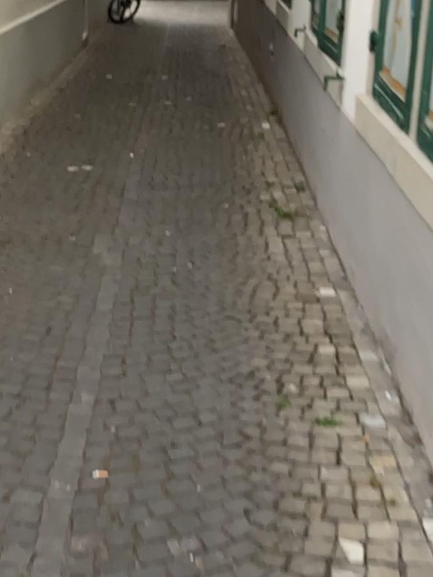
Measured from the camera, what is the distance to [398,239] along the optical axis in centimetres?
339

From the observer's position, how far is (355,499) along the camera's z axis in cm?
276

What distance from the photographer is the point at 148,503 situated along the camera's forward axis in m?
2.74

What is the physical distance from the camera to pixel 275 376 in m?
3.50

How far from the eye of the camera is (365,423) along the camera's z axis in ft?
10.3

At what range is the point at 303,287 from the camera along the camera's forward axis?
4358 mm

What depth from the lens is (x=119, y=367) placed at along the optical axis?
140 inches

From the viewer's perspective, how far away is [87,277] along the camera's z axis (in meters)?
4.40
